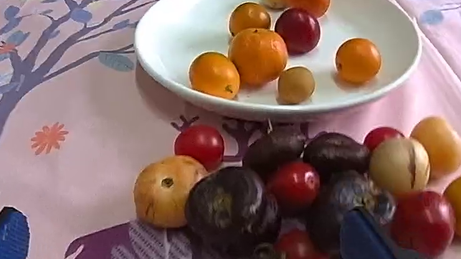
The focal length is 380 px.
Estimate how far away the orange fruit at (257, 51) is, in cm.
28.7
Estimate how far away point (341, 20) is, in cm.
37.1
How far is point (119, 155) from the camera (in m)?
0.268
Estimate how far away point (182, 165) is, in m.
0.214
